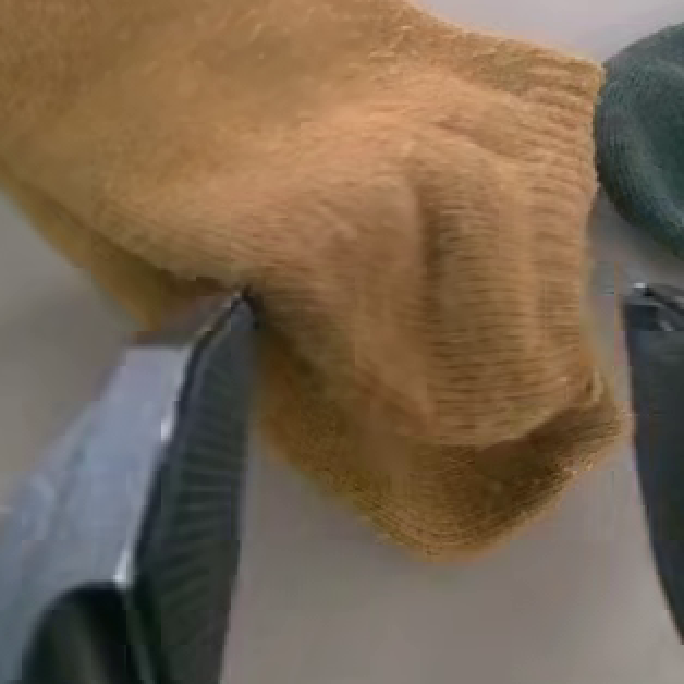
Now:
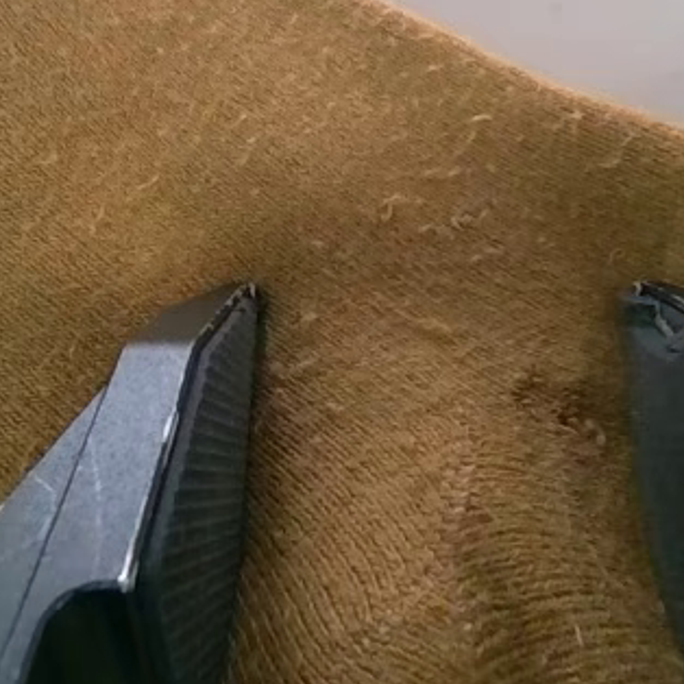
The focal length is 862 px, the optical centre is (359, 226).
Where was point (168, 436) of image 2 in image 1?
on the gripper
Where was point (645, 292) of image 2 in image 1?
on the gripper
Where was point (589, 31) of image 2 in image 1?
out of view
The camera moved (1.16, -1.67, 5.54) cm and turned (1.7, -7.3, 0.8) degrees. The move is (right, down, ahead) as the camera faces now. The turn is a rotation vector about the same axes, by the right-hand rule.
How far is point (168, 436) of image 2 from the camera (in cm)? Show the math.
Match in image 1: it moves with the camera, so can't triangulate
Depth ≈ 6.8 cm
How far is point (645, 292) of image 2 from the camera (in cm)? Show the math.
Match in image 1: it moves with the camera, so can't triangulate
Depth ≈ 9.6 cm
